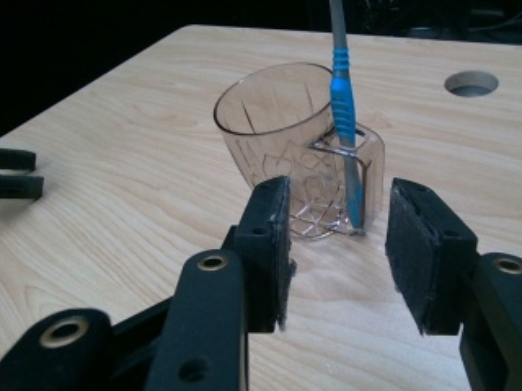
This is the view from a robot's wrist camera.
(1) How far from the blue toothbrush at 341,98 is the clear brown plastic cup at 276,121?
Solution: 0.10 meters
